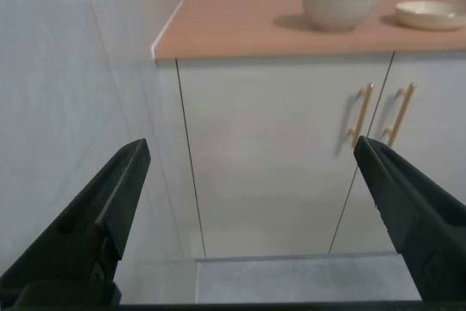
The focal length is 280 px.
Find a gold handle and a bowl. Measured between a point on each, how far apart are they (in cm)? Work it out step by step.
Gold handle: pixel (365, 93), depth: about 53.0 cm
Bowl: pixel (336, 15), depth: about 48.0 cm
Gap across the image: about 14.3 cm
Depth gap = 53.0 - 48.0 = 5.0 cm
Total distance = sqrt(gap across the image^2 + depth gap^2) = sqrt(14.3^2 + 5.0^2) = 15.1 cm
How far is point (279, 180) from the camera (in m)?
0.67
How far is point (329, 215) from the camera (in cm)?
76.3
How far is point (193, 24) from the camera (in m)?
0.56
